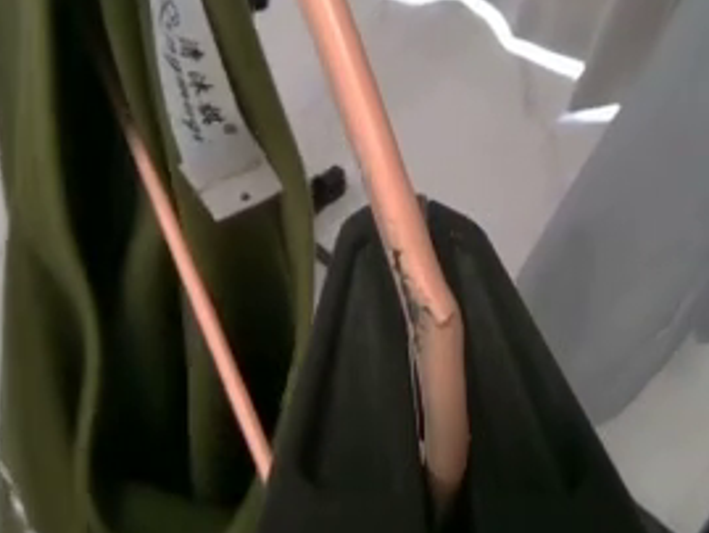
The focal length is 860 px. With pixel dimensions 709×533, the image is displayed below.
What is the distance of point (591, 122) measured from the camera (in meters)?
1.449

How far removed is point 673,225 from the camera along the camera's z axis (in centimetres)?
42.3

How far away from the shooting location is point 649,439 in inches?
44.91

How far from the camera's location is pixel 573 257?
1.469 ft

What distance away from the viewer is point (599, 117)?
1448 millimetres

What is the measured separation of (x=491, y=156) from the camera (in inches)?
54.91

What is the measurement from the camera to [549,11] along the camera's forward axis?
1.458m

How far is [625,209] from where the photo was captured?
0.422 meters

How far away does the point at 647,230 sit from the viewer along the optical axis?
0.428 meters
